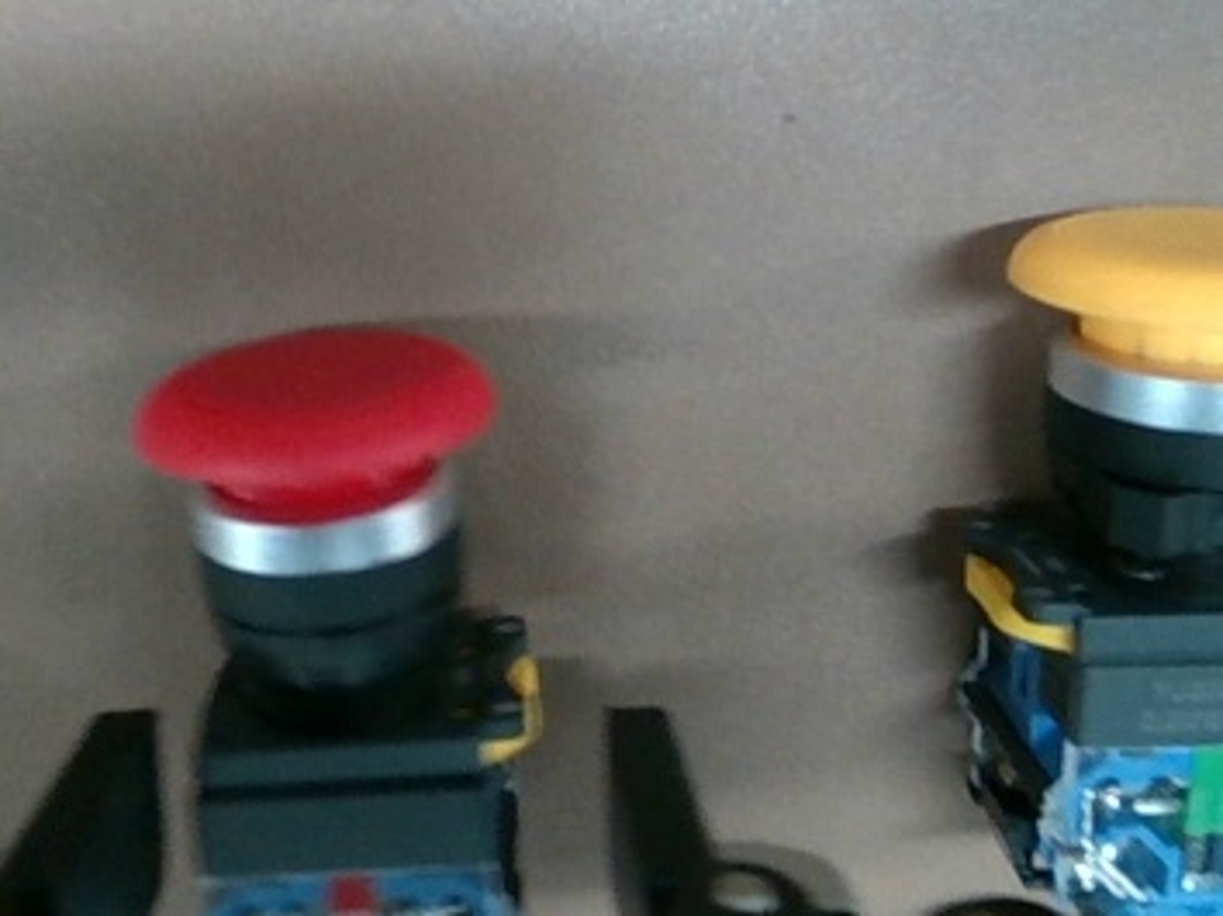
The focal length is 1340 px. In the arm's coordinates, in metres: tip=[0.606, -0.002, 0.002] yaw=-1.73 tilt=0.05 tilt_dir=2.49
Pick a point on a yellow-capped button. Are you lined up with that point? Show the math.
Yellow-capped button: at (1203, 558)
Spot straight below the gripper: (379, 772)
Error right in the image ~ 0.088 m
Error up in the image ~ 0.034 m
Image right, in the arm's axes = (cos(yaw), sin(yaw)) = (cos(-1.73), sin(-1.73)) = (-0.159, -0.987)
Image up, in the arm's axes = (-sin(yaw), cos(yaw)) = (0.987, -0.159)
Move = error right * image right + error up * image up = 0.088 * (-0.159, -0.987) + 0.034 * (0.987, -0.159) = (0.020, -0.092) m
Goal = tip + move = (0.606, -0.002) + (0.020, -0.092) = (0.626, -0.094) m
Distance to move = sqrt(0.020**2 + (-0.092)**2) = 0.094 m
Lined up (within 0.02 m)? 0.094 >= 0.02, so no
